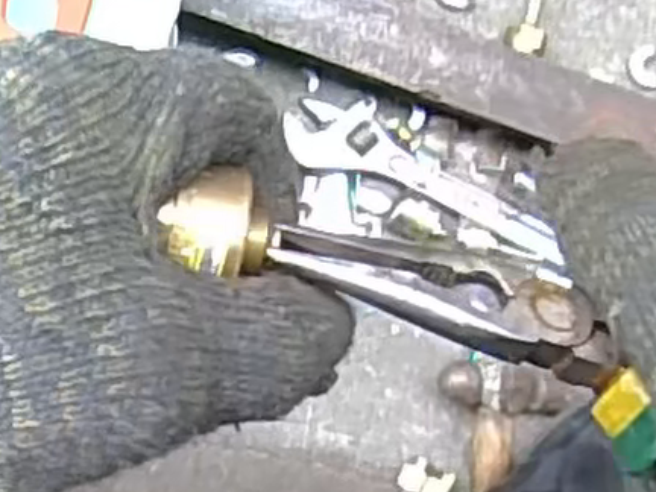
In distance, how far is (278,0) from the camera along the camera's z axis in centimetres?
70.4

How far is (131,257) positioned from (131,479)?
54.2 centimetres

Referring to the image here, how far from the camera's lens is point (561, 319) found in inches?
8.69

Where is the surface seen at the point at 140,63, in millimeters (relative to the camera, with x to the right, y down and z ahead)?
(-35, -34, 194)

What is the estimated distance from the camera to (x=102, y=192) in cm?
17.9

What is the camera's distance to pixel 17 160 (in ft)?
0.562

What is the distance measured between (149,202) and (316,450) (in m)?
0.553

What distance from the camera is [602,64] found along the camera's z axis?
31.34 inches

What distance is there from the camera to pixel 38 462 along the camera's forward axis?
16.9 centimetres

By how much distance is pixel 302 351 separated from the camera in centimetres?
20.5

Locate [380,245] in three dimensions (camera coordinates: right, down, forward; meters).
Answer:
(0.010, 0.000, 0.219)

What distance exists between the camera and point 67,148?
176 millimetres

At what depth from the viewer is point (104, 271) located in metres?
0.175

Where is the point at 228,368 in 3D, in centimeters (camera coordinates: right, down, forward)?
(-1.8, 2.1, 18.8)
